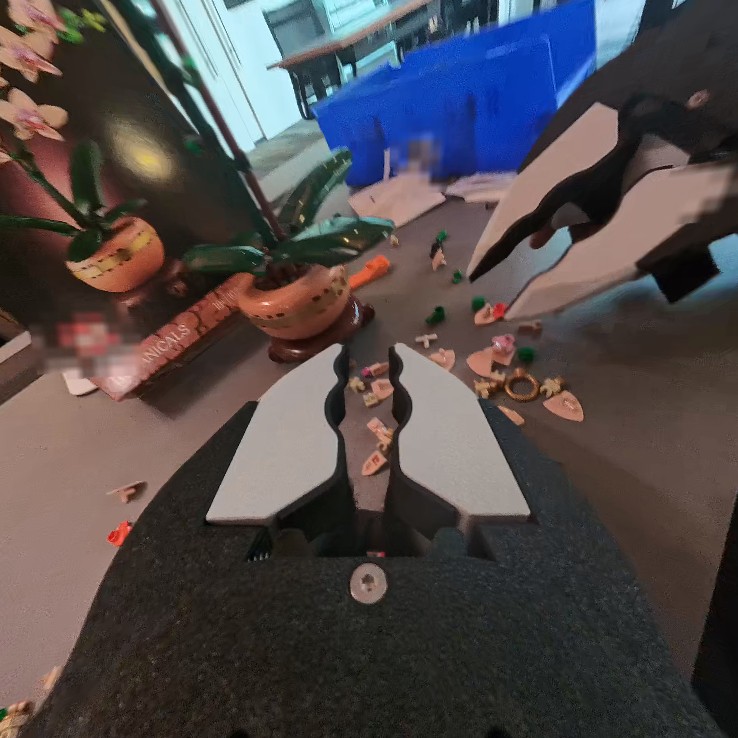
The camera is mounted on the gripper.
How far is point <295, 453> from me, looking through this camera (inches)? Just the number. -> 3.1
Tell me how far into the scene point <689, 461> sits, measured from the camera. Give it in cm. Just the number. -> 14.1
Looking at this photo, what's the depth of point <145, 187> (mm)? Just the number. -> 239
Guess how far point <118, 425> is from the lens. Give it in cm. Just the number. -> 27.4
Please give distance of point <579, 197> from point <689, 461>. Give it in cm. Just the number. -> 13.9
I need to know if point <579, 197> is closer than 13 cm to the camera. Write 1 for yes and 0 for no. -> 0
